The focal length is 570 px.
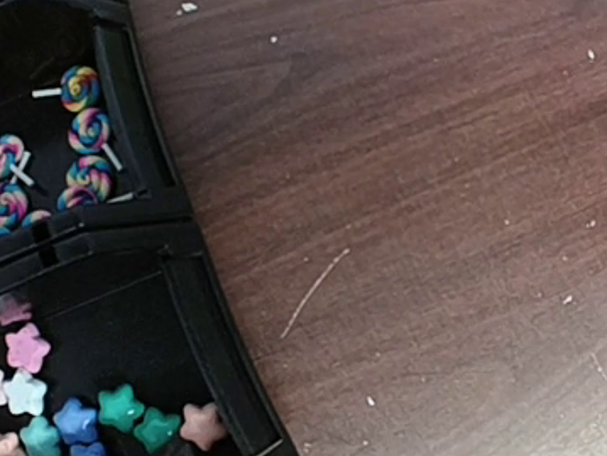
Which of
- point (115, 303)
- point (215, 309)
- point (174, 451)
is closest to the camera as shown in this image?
point (174, 451)

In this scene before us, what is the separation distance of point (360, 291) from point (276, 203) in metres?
0.062

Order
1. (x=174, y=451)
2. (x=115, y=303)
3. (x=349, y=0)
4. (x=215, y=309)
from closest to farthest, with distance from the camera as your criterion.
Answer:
(x=174, y=451), (x=215, y=309), (x=115, y=303), (x=349, y=0)

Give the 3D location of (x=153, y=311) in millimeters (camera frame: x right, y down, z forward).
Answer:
(-75, 41, 274)

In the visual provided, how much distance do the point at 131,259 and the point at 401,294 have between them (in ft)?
0.439

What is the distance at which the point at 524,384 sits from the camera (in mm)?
279

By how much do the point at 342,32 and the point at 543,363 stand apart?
21.6 centimetres

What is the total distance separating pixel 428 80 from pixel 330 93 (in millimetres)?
57

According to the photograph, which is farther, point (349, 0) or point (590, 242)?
point (349, 0)

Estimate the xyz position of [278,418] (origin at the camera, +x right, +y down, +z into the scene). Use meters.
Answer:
(-0.013, 0.085, 0.247)

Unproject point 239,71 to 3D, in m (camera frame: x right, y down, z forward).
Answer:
(-0.037, -0.085, 0.304)

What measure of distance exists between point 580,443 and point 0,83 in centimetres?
37.4

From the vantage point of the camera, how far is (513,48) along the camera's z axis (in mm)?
316

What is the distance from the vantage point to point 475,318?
11.20 inches

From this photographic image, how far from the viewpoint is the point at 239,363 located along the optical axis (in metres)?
0.245

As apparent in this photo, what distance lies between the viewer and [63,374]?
26.5 cm

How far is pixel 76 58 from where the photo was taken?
28.5 cm

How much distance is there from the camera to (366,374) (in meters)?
0.277

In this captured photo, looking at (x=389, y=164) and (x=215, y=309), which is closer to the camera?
(x=215, y=309)

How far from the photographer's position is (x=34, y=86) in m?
0.290

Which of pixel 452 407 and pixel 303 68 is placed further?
pixel 303 68

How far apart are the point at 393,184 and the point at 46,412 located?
0.215 metres

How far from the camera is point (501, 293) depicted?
0.288 meters
